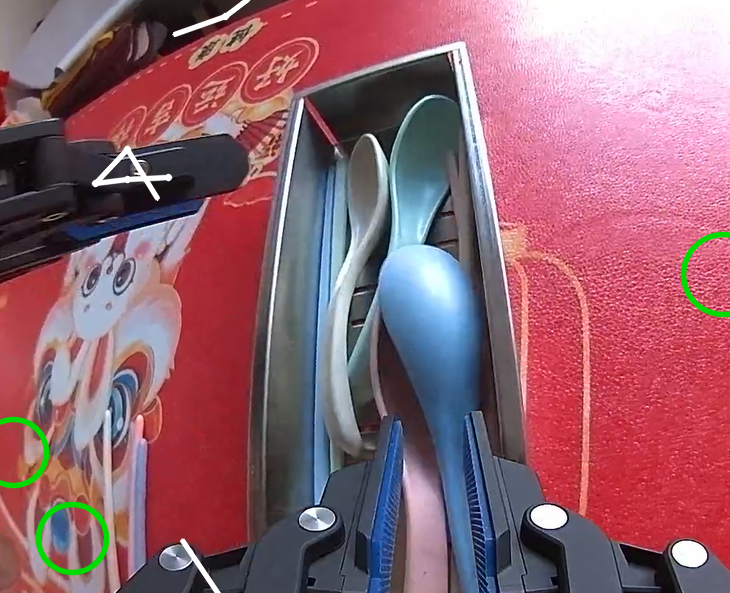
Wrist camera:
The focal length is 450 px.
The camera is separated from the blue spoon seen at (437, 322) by 5.8 inches.
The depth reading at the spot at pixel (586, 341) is 6.3 inches.
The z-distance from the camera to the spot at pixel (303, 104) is 9.1 inches.
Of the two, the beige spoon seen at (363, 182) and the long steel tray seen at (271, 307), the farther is the beige spoon.
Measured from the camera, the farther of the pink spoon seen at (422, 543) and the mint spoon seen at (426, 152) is the mint spoon.
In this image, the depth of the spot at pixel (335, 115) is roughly 9.5 inches.
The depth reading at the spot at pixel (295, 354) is 7.2 inches.
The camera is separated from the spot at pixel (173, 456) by 8.8 inches.
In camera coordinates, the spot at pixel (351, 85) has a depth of 8.9 inches.
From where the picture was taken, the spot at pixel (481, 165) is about 6.5 inches away.
